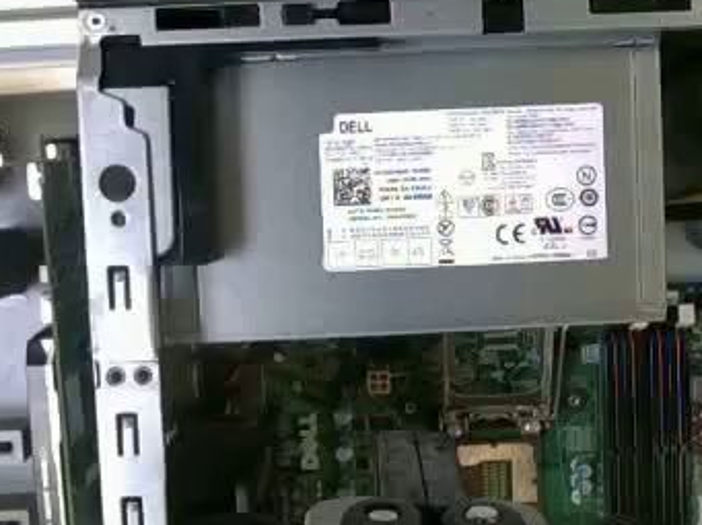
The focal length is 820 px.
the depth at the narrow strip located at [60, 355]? 30.2 centimetres.
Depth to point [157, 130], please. 20.7 centimetres.
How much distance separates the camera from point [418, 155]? 22.2 centimetres.
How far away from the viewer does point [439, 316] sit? 22.5 centimetres.
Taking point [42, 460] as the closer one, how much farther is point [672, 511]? 6.4 centimetres.
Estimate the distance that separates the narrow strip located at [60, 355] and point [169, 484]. 10.9 centimetres.
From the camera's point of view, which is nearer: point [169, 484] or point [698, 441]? Point [169, 484].
